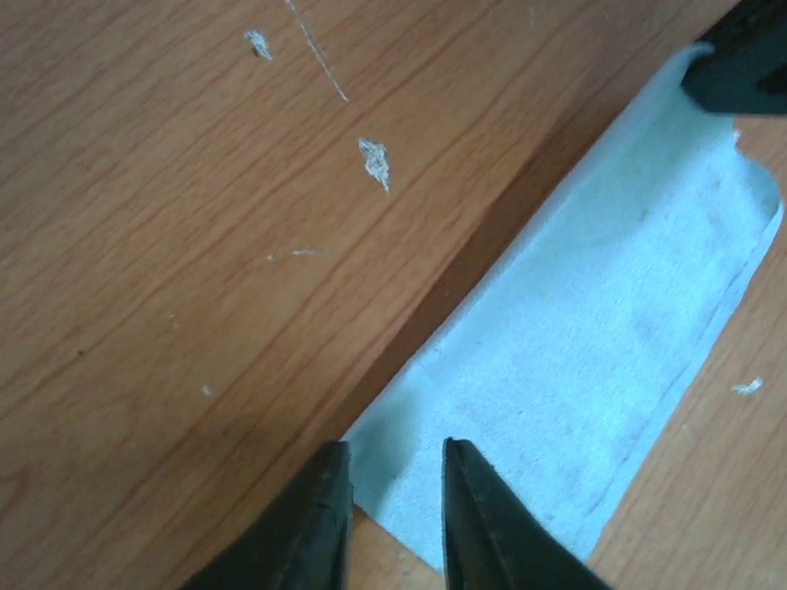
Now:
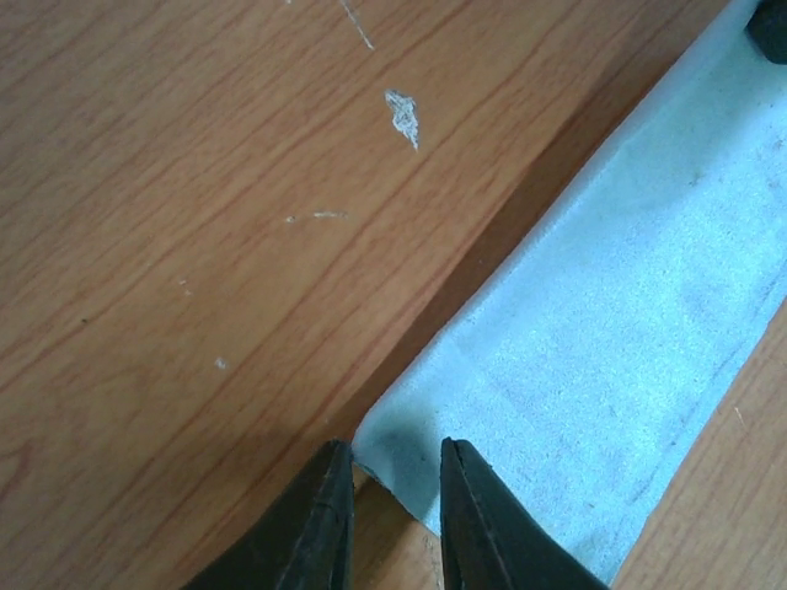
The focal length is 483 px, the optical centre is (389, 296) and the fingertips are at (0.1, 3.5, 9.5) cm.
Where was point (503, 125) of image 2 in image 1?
[467, 169]
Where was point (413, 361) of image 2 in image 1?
[388, 385]
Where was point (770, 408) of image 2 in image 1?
[715, 425]
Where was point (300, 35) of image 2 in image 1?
[280, 88]
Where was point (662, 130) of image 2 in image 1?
[610, 174]
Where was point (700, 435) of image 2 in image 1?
[651, 451]
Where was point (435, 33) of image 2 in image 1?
[404, 86]
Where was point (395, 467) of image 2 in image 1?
[371, 481]
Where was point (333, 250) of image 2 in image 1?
[311, 284]
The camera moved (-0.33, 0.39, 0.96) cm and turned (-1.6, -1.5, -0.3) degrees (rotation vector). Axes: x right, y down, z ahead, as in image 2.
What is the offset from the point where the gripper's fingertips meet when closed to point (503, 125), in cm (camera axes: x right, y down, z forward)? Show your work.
In image 1: (467, 169)
Lens distortion: small
Without the rotation = (467, 169) rotated by (1.6, 1.5, 0.3) degrees = (481, 154)
Parallax in y = 154 - 125 = 29 px
Pixels from centre = 154 - 296 = -142 px
Depth = (focal length × move down - pixels from centre × move ahead) / parallax = (483 × 0.39 - (-142) × 0.96) / 29 = (188.37 - (-136.32)) / 29 = 324.69 / 29 = 11.2 cm
Right of the camera = (x - centre x) × depth / focal length = (503 - 389) × 11.2 / 483 = 2.6 cm
Down from the camera = (y - centre y) × depth / focal length = (125 - 296) × 11.2 / 483 = -4.0 cm
Offset = (right, down, depth) - fingertips = (2.6, -4.0, 11.2) - (0.1, 3.5, 9.5) = (2.5, -7.5, 1.7) cm
If I closed now, would that point be between the fingertips? no
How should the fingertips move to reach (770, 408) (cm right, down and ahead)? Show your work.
In image 1: (715, 425)
Lens distortion: small
Without the rotation = (715, 425) rotated by (1.6, 1.5, 0.3) degrees = (731, 415)
Parallax in x = 731 - 770 = -39 px
Pixels from centre = 731 - 389 = 342 px
Depth = (focal length × move right - pixels from centre × move ahead) / parallax = (483 × (-0.33) - 342 × 0.96) / (-39) = (-159.39 - 328.32) / (-39) = -487.71 / (-39) = 12.5 cm
Right of the camera = (x - centre x) × depth / focal length = (770 - 389) × 12.5 / 483 = 9.9 cm
Down from the camera = (y - centre y) × depth / focal length = (408 - 296) × 12.5 / 483 = 2.9 cm
Offset = (right, down, depth) - fingertips = (9.9, 2.9, 12.5) - (0.1, 3.5, 9.5) = (9.8, -0.6, 3.0) cm
If I closed now, would that point be between the fingertips? no
